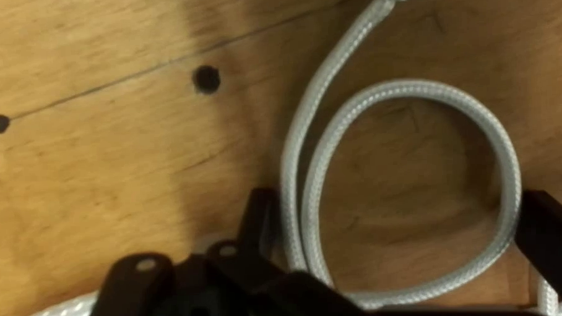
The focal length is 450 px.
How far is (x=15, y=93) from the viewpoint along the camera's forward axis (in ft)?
0.506

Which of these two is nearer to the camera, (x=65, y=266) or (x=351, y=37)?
(x=351, y=37)

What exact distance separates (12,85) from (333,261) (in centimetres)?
12.4

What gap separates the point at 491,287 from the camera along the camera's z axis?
0.166 meters

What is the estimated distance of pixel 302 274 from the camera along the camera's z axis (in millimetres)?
99

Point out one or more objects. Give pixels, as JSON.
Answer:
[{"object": "thin white braided cord", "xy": [411, 89]}]

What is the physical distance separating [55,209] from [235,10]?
0.094 m

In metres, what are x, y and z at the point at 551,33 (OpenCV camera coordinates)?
(0.087, -0.040, 0.140)

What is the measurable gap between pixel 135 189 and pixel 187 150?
0.024 m

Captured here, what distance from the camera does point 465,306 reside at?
0.552 ft

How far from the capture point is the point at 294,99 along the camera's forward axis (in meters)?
0.150

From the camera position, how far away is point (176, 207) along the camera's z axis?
0.535 feet

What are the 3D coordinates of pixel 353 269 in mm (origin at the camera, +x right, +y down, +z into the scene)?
(27, 41, 166)

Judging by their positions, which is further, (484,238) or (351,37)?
(484,238)

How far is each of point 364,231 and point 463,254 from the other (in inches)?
1.47

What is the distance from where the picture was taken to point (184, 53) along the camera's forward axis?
148 mm

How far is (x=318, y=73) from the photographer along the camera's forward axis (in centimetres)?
14.4
